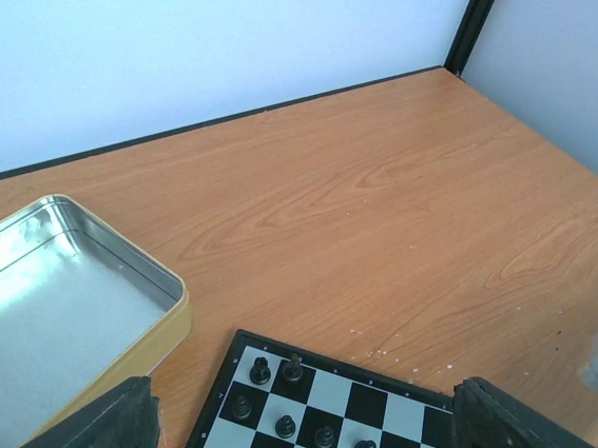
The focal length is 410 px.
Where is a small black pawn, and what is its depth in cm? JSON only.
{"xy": [259, 373], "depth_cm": 33.4}
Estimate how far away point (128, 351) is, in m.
0.30
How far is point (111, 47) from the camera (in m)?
0.47
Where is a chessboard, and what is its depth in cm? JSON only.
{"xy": [300, 427], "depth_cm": 32.1}
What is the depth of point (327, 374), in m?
0.35
